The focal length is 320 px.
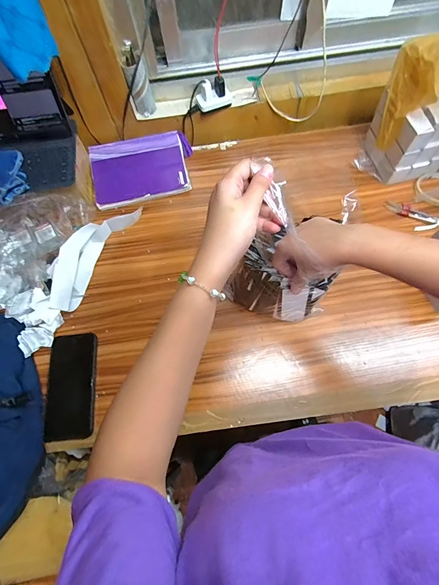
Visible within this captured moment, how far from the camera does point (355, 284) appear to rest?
1.942 feet

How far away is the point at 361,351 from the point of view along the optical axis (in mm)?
557

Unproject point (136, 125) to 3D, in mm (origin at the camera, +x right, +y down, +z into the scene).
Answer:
(-182, -368, 706)

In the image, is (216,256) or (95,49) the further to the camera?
(95,49)

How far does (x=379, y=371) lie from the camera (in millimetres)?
543

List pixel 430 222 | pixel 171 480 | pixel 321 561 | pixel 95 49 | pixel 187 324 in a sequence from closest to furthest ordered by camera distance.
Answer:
pixel 321 561 → pixel 187 324 → pixel 95 49 → pixel 430 222 → pixel 171 480

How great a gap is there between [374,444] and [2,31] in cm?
64.0

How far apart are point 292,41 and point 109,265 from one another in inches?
23.46

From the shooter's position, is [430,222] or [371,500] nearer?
[371,500]

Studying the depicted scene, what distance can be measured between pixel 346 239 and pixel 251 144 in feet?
1.612

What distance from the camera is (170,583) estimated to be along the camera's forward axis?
0.214 meters

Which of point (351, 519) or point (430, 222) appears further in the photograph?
point (430, 222)

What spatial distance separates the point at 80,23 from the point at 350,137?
572 mm

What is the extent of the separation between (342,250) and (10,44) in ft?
1.638

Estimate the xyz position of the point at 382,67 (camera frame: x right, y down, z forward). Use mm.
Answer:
(356, -493, 701)

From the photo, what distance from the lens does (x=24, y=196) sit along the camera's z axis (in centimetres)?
56.9

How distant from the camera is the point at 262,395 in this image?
0.535 m

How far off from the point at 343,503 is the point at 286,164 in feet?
2.194

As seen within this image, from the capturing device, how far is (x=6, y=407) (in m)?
0.481

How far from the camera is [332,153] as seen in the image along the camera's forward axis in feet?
2.334

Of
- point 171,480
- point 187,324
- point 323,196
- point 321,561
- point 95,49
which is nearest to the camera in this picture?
point 321,561

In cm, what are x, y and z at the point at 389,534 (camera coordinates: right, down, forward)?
(10.9, 15.5, 20.5)

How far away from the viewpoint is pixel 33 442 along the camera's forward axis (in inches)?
19.29
